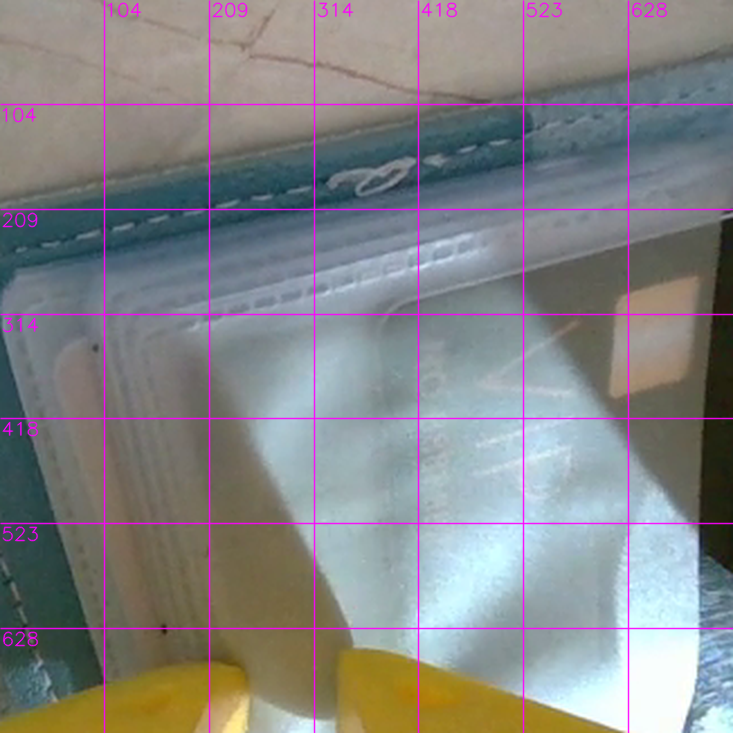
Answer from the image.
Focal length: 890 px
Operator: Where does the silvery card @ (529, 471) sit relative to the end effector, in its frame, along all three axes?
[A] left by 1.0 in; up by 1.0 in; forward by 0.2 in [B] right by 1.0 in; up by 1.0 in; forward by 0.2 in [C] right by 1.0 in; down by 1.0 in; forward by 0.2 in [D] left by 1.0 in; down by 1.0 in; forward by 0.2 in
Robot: B
